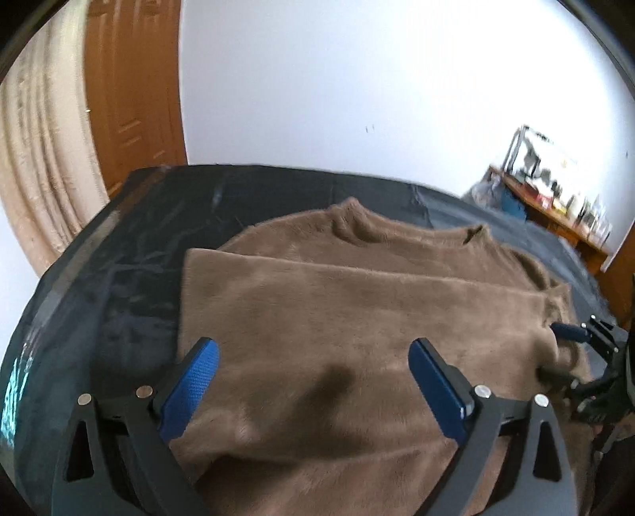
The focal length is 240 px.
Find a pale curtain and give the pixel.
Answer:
(44,159)

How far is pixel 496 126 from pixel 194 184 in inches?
71.47

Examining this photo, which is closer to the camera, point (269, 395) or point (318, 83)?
point (269, 395)

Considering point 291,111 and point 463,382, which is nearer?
point 463,382

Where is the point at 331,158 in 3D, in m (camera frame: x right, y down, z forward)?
(0.124, -0.702, 1.474)

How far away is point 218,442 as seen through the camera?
106 mm

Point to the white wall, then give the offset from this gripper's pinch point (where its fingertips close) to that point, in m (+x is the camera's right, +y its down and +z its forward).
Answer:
(357, 87), offset (0.265, -1.091, 1.008)

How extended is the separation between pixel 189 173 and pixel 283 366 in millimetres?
419

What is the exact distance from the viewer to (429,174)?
4.794 feet

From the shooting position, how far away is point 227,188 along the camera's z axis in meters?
0.370

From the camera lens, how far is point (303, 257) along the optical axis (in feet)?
0.848

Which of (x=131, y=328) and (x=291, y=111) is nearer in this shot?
(x=131, y=328)

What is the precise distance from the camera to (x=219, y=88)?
45.71 inches

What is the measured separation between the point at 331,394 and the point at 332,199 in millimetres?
292

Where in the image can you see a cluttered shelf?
[556, 206]

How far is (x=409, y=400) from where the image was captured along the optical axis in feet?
0.412

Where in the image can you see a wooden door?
(135, 99)

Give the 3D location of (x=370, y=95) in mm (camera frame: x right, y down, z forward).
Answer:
(339, -1018, 1159)

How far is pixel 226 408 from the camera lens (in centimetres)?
12.3

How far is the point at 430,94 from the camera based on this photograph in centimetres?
107.1

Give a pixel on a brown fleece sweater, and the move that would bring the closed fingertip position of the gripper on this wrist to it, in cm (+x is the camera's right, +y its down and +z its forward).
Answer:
(357, 318), offset (3.2, 0.2, 4.0)

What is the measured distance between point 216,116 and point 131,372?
1655 millimetres

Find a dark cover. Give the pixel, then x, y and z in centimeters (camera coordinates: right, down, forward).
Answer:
[131, 246], at (-24.2, -2.7, 25.9)
